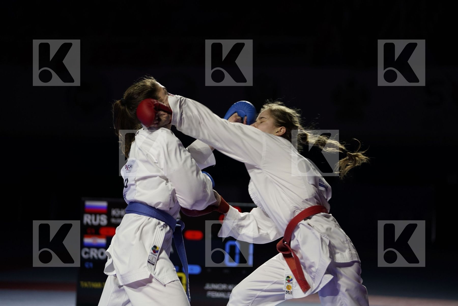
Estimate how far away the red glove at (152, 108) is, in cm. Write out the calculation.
Edges: (141, 123), (169, 107)
Actual size ≈ 14.8 cm
Size in pixels = √((169 − 141)² + (123 − 107)²) = 32 px
Focal length ≈ 1920 px
Depth = focal length × actual size / size in pixels = 1920 × 14.8 / 32 = 888.0 cm
